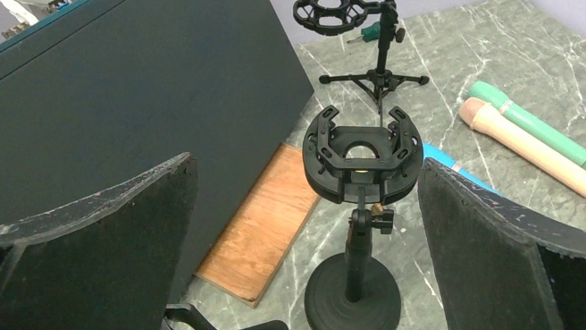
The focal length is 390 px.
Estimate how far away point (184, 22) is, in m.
0.434
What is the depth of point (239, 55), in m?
0.505
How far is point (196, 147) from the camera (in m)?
0.444
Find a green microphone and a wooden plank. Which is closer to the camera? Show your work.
Green microphone: pixel (483, 90), depth ~ 63.8 cm
Wooden plank: pixel (238, 267), depth ~ 45.7 cm
Depths: 45.7 < 63.8
Answer: wooden plank
